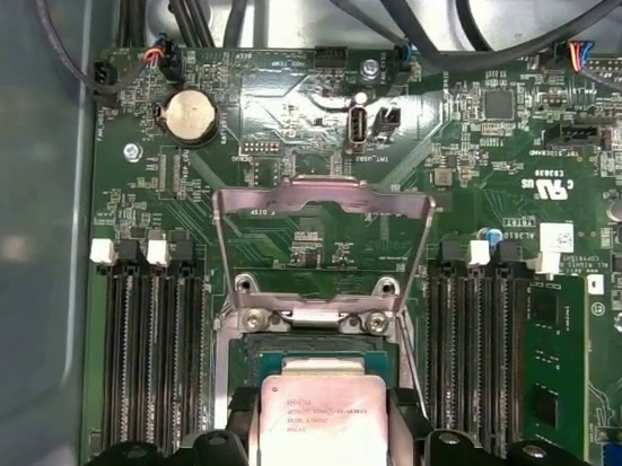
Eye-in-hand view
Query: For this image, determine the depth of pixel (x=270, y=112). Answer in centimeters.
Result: 17.9 centimeters
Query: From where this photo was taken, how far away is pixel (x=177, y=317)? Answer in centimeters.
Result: 17.2 centimeters
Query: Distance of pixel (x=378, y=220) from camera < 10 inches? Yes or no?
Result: yes
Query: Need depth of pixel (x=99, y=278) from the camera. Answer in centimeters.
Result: 17.1 centimeters
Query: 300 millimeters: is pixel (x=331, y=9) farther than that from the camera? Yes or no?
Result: no
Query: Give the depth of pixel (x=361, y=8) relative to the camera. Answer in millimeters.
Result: 196 millimeters
